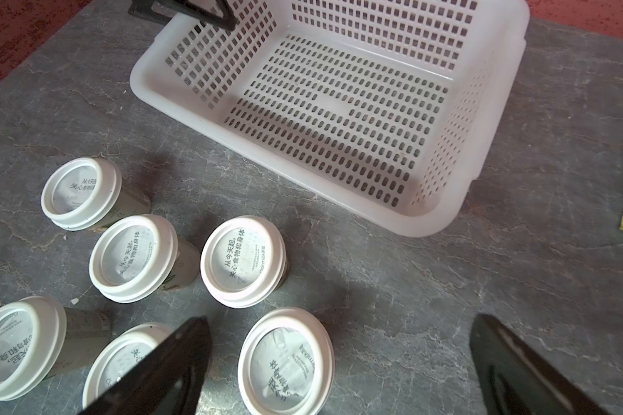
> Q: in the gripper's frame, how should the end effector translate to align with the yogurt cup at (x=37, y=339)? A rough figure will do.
Left by 0.24 m, then down by 0.12 m
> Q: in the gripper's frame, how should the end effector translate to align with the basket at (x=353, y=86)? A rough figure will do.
Right by 0.02 m, then up by 0.02 m
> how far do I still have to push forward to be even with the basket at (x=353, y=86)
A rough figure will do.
0.33 m
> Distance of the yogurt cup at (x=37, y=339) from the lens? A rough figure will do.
0.23 m
